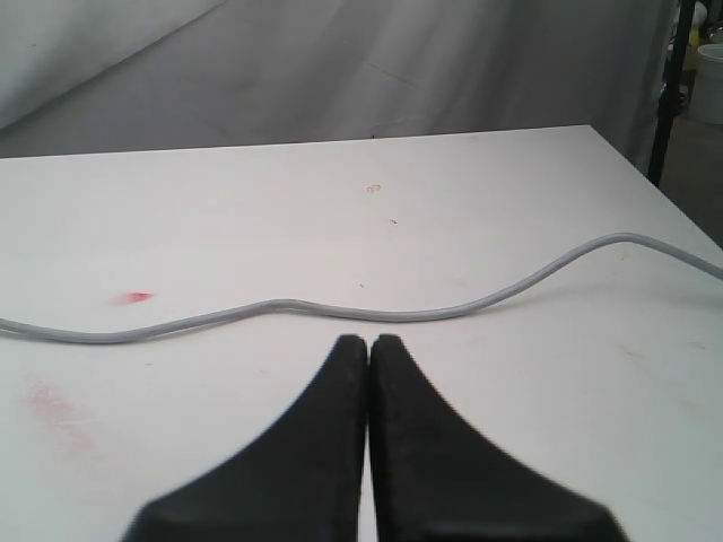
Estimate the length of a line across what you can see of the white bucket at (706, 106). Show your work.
Physical size ≈ 36.1 cm
Edge pixels: (706, 45), (706, 122)
Apparent size = 122 − 45 = 77 px
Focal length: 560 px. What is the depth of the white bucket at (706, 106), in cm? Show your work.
Distance = focal length × physical size / apparent size = 560 × 36.1 / 77 = 262.5 cm
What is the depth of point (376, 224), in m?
0.519
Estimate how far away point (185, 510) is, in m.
0.054
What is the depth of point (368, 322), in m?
0.407
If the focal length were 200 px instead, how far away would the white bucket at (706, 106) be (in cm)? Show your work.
Distance = focal length × physical size / apparent size = 200 × 36.1 / 77 = 93.8 cm
